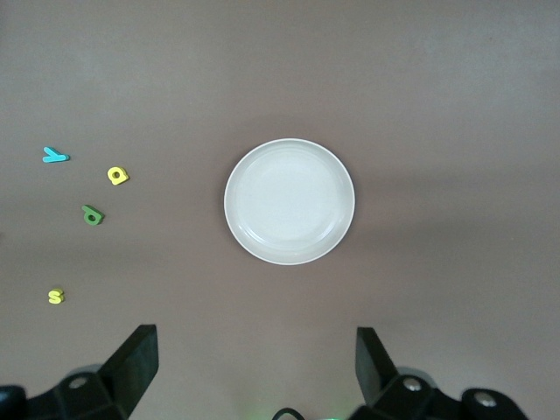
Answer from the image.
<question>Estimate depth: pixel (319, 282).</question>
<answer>57.8 cm</answer>
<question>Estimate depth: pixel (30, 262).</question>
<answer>55.8 cm</answer>
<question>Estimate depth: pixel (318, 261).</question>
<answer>56.7 cm</answer>
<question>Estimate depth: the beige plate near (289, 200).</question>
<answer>53.3 cm</answer>
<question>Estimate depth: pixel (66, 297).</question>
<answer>57.7 cm</answer>
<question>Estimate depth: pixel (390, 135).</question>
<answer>51.3 cm</answer>
